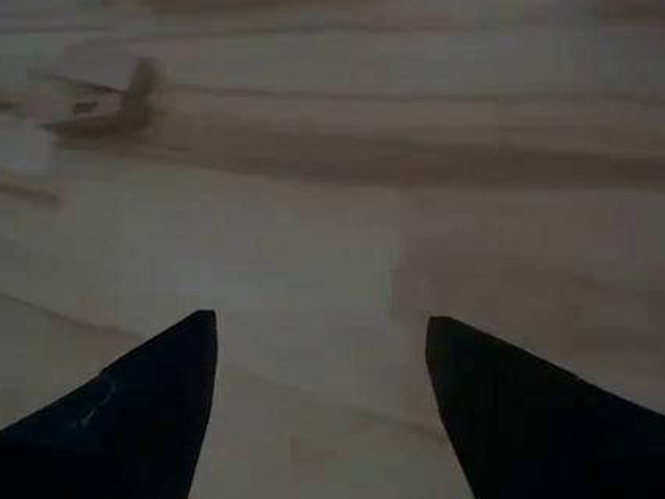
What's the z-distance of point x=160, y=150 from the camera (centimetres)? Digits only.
32.0

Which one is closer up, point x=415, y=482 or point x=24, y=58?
point x=415, y=482

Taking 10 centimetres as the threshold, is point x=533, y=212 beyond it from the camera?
Yep

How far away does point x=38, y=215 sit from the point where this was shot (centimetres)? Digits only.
34.9

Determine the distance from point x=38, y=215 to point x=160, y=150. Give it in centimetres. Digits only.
11.5

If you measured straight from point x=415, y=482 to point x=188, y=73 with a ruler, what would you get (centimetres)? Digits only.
27.3

